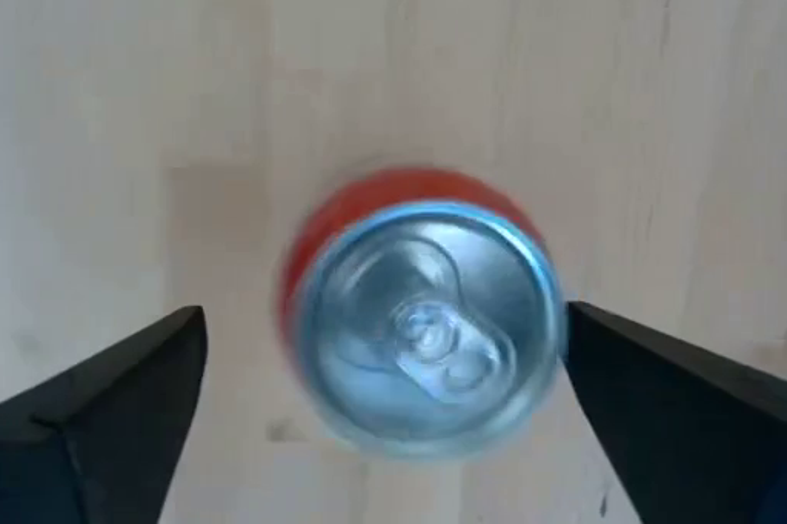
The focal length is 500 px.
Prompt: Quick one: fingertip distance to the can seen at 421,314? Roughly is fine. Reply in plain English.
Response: Distance from the claw tips to the can seen at 421,314 is estimated at 1 centimeter.

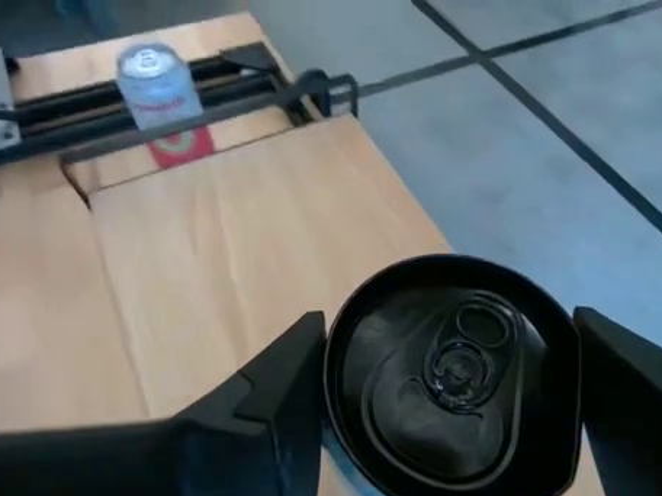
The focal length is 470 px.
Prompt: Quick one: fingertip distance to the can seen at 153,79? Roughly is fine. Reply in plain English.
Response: Distance from the claw tips to the can seen at 153,79 is estimated at 44 centimeters.

